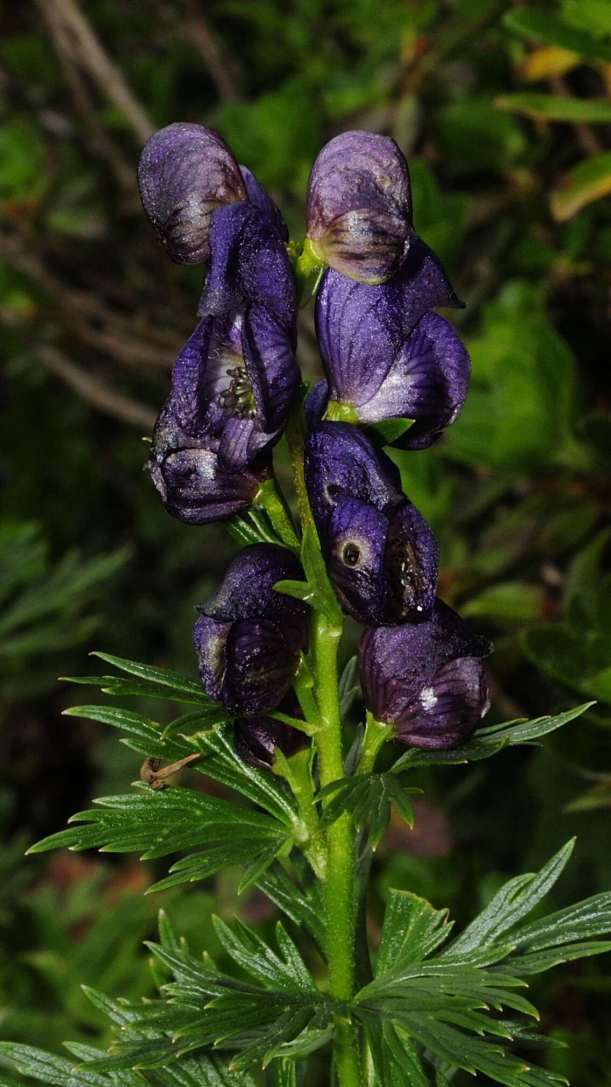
Now find how far the flower cluster at (x=339, y=420) is from the spot at pixel (x=352, y=174).
Approximately 27 mm
Looking at this photo, what's the depth of the flower cluster?
Approximately 199 mm
Estimate how far from the lens the small green leaflet at (x=490, y=741) is.
Approximately 198 mm
depth from camera for the spot at pixel (x=337, y=287)
Approximately 199 mm
If I'm looking through this camera, how far away is the spot at pixel (x=226, y=657)?
Approximately 191 mm
Depth reading at the spot at pixel (x=352, y=174)?
Approximately 193 mm
Tell me how far into the scene the spot at pixel (x=267, y=666) sits, measured from the camera.
Approximately 193 mm
